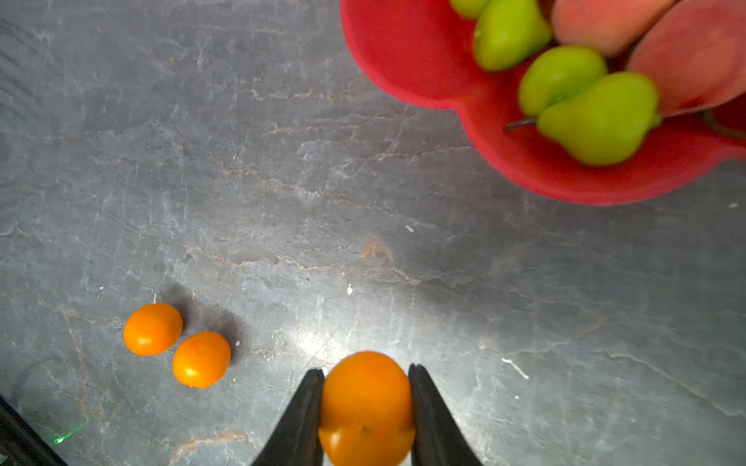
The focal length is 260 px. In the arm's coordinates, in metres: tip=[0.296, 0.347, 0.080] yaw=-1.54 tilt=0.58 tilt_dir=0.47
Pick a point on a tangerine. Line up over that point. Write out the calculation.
Tangerine: at (366, 407)
Going straight down, the gripper lands at: (367, 381)
Gap right in the image ≈ 0.006 m
Gap up in the image ≈ 0.002 m
Image right, in the arm's axes = (cos(yaw), sin(yaw)) = (cos(-1.54), sin(-1.54)) = (0.031, -1.000)
Image up, in the arm's axes = (-sin(yaw), cos(yaw)) = (1.000, 0.031)
Move = gap right × image right + gap up × image up = 0.006 × (0.031, -1.000) + 0.002 × (1.000, 0.031) = (0.002, -0.006) m
New position = tip + move = (0.296, 0.347) + (0.002, -0.006) = (0.298, 0.341) m
Length of the move = √(0.002² + (-0.006)²) = 0.006 m
Lined up already (within 0.02 m)? 0.006 < 0.02, so yes
